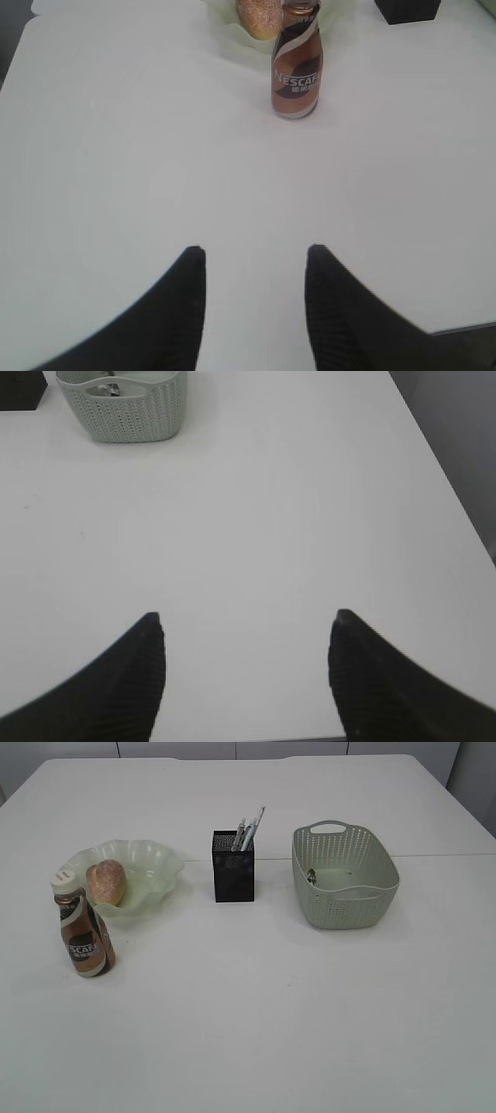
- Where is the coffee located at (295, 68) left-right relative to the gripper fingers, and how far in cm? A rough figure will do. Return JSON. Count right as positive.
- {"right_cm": 5}
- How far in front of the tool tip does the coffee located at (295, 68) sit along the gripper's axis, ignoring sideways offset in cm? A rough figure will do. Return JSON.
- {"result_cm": 32}
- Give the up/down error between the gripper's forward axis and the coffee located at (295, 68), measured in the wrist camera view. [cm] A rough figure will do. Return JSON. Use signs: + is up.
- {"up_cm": 3}
